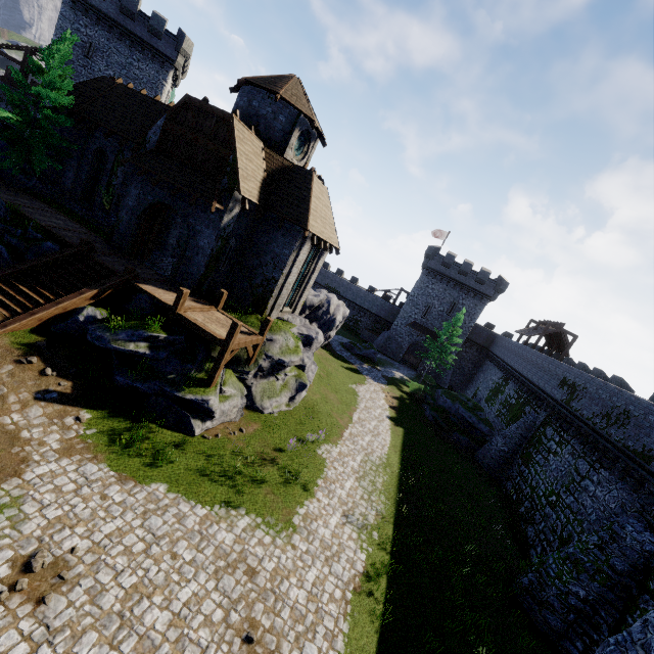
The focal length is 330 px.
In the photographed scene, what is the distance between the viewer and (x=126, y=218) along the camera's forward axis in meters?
18.2

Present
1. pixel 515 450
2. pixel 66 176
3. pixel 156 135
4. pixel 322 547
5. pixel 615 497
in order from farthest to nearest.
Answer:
pixel 515 450
pixel 66 176
pixel 156 135
pixel 615 497
pixel 322 547

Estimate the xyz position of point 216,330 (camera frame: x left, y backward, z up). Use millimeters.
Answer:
(5059, -14922, -163)

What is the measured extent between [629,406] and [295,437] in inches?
674

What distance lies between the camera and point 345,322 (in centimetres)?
5509

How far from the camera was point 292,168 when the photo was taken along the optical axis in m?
19.8

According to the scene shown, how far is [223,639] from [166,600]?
1687 millimetres

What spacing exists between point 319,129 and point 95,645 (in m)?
24.1

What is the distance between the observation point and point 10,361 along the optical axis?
11.2m

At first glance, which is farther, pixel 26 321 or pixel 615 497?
pixel 615 497

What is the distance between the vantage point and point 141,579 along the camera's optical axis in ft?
27.1

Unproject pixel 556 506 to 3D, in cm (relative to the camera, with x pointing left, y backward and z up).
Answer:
(-1291, -1841, -1009)

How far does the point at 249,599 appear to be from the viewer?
905cm

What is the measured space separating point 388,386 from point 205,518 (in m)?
26.1

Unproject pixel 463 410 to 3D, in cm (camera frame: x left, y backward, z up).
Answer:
(-1255, -3008, -766)

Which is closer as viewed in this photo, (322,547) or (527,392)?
(322,547)

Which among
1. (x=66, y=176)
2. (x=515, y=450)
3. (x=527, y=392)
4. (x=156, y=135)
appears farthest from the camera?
(x=527, y=392)

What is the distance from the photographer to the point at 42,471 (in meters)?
9.56

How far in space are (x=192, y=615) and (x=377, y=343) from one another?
141 ft

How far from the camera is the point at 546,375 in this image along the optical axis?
2667 centimetres

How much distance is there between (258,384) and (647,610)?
17.7 metres

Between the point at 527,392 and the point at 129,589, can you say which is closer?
the point at 129,589

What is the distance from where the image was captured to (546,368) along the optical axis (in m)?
27.3
